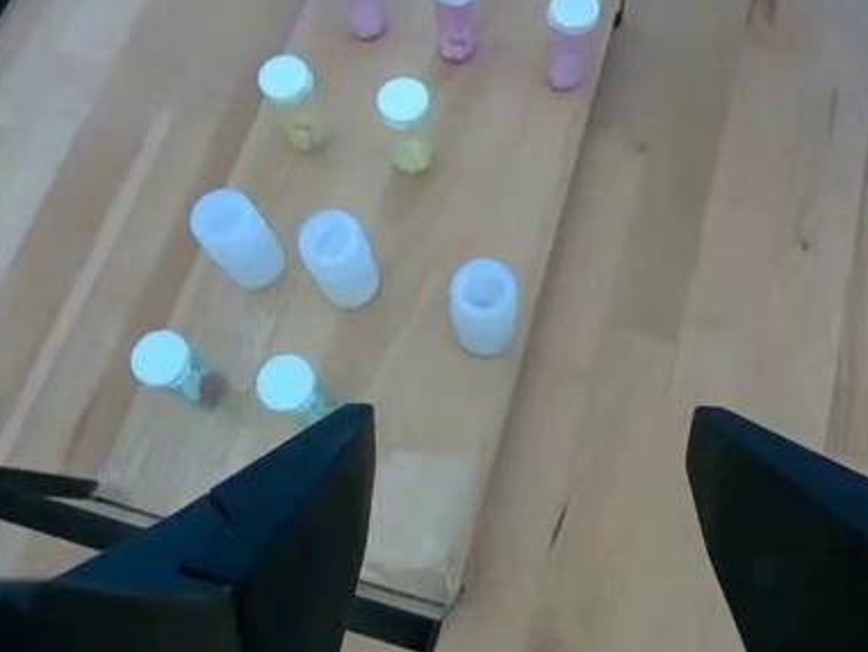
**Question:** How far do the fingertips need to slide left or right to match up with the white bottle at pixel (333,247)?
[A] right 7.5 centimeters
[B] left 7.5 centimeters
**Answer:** [B]

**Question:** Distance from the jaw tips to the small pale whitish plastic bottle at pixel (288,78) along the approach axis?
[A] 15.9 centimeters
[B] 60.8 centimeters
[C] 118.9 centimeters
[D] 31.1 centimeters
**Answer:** [D]

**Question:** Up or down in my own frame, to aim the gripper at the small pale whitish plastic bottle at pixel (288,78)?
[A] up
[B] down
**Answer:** [A]

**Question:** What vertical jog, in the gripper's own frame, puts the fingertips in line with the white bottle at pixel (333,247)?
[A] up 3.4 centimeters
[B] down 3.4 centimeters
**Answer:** [B]

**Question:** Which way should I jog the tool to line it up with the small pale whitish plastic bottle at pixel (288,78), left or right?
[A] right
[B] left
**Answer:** [B]

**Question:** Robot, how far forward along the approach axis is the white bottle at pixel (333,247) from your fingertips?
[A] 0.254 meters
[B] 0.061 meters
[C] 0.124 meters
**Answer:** [A]

